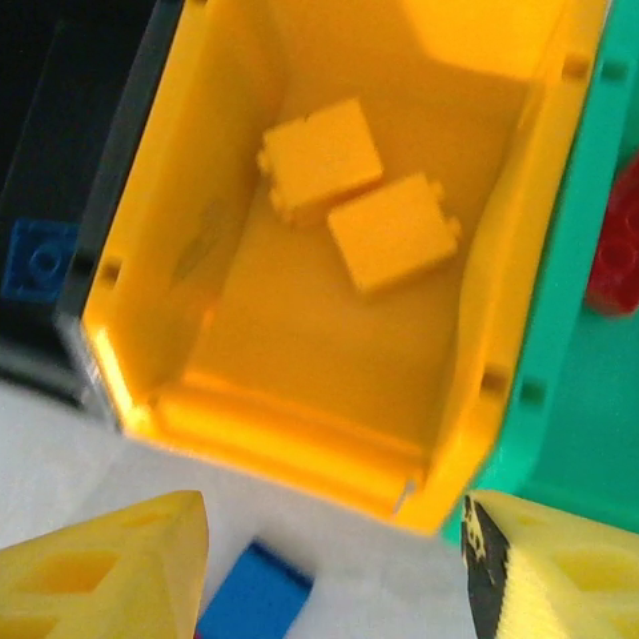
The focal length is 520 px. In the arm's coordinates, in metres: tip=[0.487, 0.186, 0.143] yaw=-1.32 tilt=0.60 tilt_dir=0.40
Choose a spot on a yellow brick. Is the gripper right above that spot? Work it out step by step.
Yellow brick: at (318, 159)
Spot straight below the gripper: (357, 458)
Offset right in the image ~ -0.012 m
Offset up in the image ~ 0.108 m
Image right, in the arm's axes = (cos(yaw), sin(yaw)) = (cos(-1.32), sin(-1.32)) = (0.248, -0.969)
Image up, in the arm's axes = (-sin(yaw), cos(yaw)) = (0.969, 0.248)
Move = offset right * image right + offset up * image up = -0.012 * (0.248, -0.969) + 0.108 * (0.969, 0.248) = (0.102, 0.038) m
Goal = tip + move = (0.487, 0.186) + (0.102, 0.038) = (0.589, 0.224) m
Distance to move = sqrt(0.102**2 + 0.038**2) = 0.109 m
Lined up (within 0.02 m)? 0.109 >= 0.02, so no
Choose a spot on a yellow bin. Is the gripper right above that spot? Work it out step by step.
Yellow bin: at (244, 356)
Spot straight below the gripper: (357, 458)
Offset right in the image ~ -0.050 m
Offset up in the image ~ 0.039 m
Image right, in the arm's axes = (cos(yaw), sin(yaw)) = (cos(-1.32), sin(-1.32)) = (0.248, -0.969)
Image up, in the arm's axes = (-sin(yaw), cos(yaw)) = (0.969, 0.248)
Move = offset right * image right + offset up * image up = -0.050 * (0.248, -0.969) + 0.039 * (0.969, 0.248) = (0.025, 0.058) m
Goal = tip + move = (0.487, 0.186) + (0.025, 0.058) = (0.512, 0.244) m
Distance to move = sqrt(0.025**2 + 0.058**2) = 0.063 m
Lined up (within 0.02 m)? 0.063 >= 0.02, so no
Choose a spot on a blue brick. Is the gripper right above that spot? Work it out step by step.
Blue brick: at (43, 245)
Spot straight below the gripper: (357, 458)
Offset right in the image ~ -0.132 m
Offset up in the image ~ 0.085 m
Image right, in the arm's axes = (cos(yaw), sin(yaw)) = (cos(-1.32), sin(-1.32)) = (0.248, -0.969)
Image up, in the arm's axes = (-sin(yaw), cos(yaw)) = (0.969, 0.248)
Move = offset right * image right + offset up * image up = -0.132 * (0.248, -0.969) + 0.085 * (0.969, 0.248) = (0.050, 0.149) m
Goal = tip + move = (0.487, 0.186) + (0.050, 0.149) = (0.537, 0.335) m
Distance to move = sqrt(0.050**2 + 0.149**2) = 0.157 m
Lined up (within 0.02 m)? 0.157 >= 0.02, so no
